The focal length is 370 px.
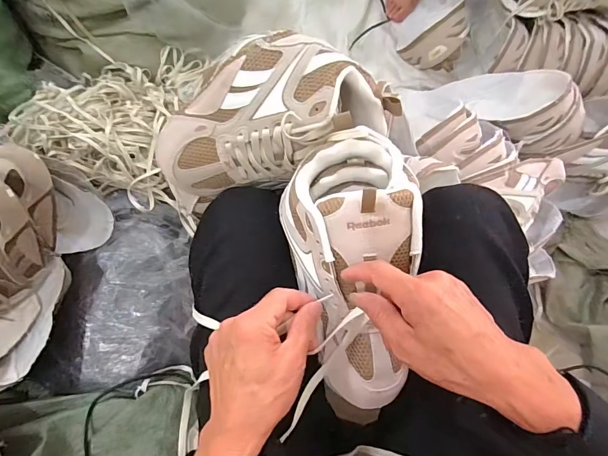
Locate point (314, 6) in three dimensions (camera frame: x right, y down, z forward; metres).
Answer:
(0.028, -0.601, 1.002)

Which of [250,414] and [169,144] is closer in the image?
[250,414]

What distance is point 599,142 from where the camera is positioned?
2.256 ft

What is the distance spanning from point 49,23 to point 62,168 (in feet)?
1.426

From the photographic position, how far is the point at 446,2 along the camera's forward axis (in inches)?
36.76

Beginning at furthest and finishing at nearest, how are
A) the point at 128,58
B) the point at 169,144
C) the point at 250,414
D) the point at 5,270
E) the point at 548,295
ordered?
the point at 128,58 → the point at 548,295 → the point at 5,270 → the point at 169,144 → the point at 250,414

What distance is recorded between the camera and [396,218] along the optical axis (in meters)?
0.297

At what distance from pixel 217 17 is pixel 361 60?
0.364 m

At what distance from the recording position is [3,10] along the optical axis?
76.1cm

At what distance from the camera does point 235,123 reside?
35.4 cm

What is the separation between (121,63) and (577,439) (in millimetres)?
1010

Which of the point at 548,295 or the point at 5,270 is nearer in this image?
the point at 5,270

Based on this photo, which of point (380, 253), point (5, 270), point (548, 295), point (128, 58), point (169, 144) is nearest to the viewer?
point (380, 253)

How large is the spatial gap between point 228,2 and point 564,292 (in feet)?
3.209

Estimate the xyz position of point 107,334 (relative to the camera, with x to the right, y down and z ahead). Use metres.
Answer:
(-0.324, 0.174, 0.607)

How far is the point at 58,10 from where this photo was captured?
82.7 cm

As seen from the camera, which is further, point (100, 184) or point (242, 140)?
point (100, 184)

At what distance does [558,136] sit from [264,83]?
64.2cm

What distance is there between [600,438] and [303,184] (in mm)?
263

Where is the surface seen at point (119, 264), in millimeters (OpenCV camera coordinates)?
(-323, 64, 645)

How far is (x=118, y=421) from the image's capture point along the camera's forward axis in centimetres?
58.2

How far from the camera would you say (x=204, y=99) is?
0.359 m

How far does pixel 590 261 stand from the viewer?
71.7 centimetres
